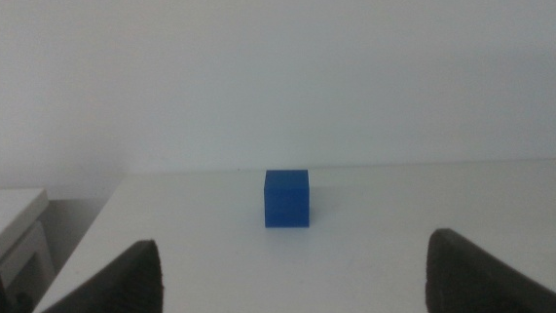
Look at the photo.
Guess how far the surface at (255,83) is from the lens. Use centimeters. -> 59.7 cm
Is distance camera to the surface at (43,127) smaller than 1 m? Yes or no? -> yes
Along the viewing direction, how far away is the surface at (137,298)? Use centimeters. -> 10.1 cm
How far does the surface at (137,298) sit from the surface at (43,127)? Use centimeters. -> 60.1 cm
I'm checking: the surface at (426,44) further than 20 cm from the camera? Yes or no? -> yes
